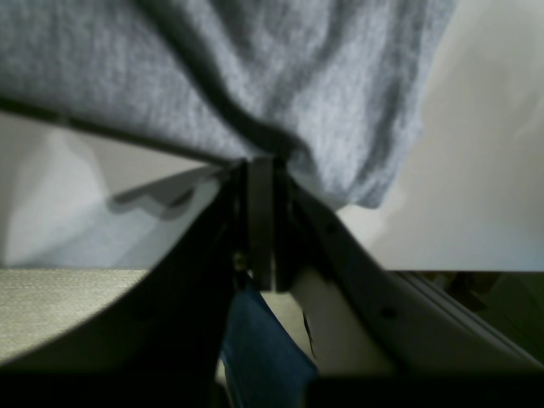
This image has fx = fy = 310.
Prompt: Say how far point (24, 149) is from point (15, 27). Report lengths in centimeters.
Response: 3.4 cm

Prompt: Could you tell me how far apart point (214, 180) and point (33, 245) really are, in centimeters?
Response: 6.8 cm

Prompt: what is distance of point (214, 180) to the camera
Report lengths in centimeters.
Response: 12.4 cm

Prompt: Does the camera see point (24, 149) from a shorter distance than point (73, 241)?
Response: yes

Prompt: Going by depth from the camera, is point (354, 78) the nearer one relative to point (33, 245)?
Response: no

